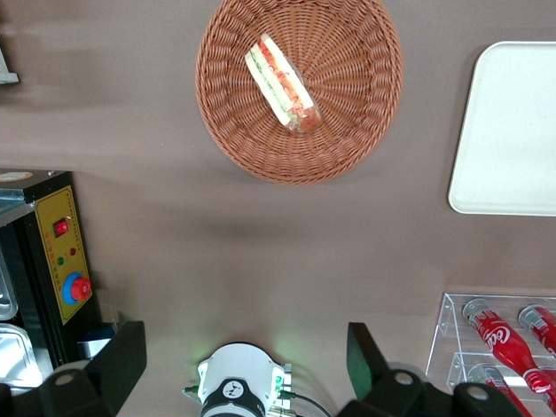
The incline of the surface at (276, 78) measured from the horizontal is 43 deg.
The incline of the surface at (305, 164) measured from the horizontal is 53 deg.
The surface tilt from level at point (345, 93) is 2 deg.
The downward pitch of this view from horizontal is 70 deg.
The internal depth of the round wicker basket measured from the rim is 46 millimeters.
